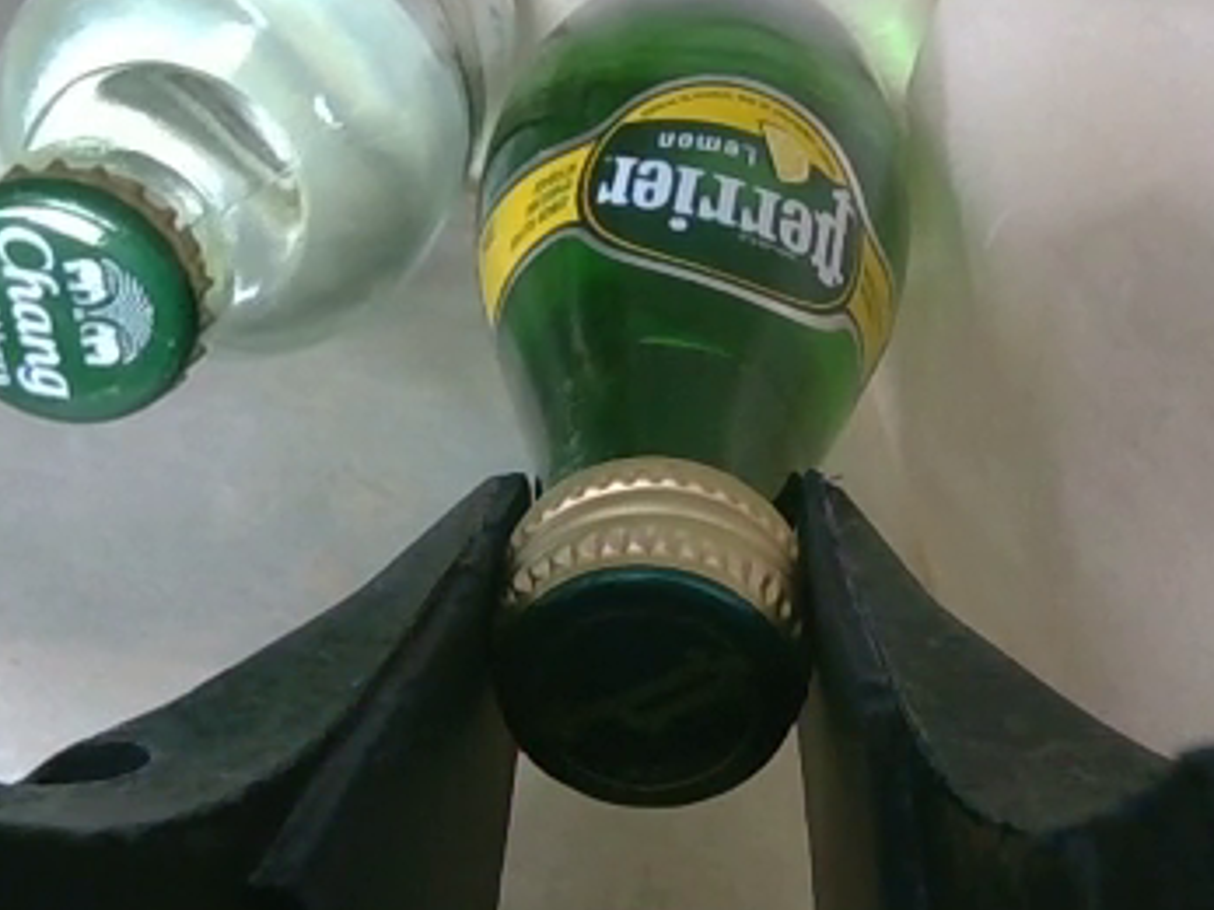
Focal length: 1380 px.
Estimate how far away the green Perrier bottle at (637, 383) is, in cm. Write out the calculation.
Actual size ≈ 4.3 cm
Edge pixels: (512, 383), (862, 383)
Size in the image = 862 − 512 = 350 px
Distance = focal length × actual size ÷ size in the image = 1380 × 4.3 ÷ 350 = 17.0 cm
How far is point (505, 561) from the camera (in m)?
0.121
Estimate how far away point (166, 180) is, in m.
0.145
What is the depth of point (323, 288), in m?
0.182
